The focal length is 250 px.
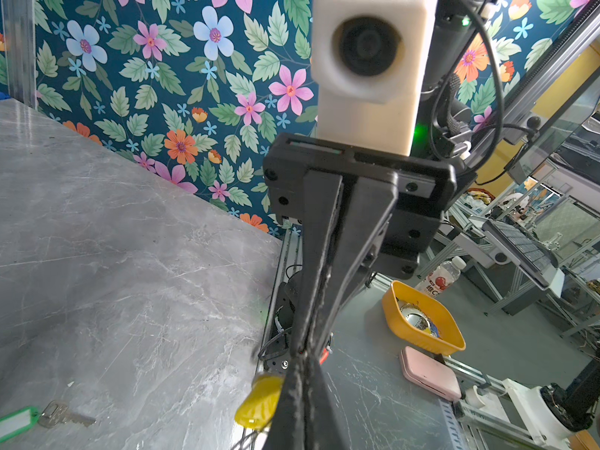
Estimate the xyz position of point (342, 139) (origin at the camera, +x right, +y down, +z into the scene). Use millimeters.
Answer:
(23, -44, 138)

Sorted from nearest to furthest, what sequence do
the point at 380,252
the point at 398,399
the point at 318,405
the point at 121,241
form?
the point at 318,405 → the point at 380,252 → the point at 121,241 → the point at 398,399

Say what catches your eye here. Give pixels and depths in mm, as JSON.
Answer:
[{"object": "counter", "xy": [77, 233], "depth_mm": 451}]

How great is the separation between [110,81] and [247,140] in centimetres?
34.0

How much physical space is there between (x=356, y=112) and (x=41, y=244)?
53.0 cm

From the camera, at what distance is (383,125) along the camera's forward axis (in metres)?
0.12

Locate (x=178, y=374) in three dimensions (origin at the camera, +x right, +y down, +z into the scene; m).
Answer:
(-0.181, 0.209, 0.380)

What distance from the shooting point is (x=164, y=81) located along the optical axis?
61.2 centimetres

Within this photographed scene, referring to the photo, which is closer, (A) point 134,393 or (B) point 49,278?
(A) point 134,393

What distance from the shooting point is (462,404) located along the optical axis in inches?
23.46

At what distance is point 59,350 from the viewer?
0.33 m

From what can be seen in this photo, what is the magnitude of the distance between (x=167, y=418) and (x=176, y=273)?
22.6 centimetres

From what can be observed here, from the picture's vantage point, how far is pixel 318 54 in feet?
0.27

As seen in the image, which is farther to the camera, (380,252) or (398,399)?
(398,399)

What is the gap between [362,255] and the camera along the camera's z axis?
0.360ft

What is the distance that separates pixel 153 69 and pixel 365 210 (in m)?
0.69

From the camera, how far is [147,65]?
0.60 m

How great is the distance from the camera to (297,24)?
529 mm
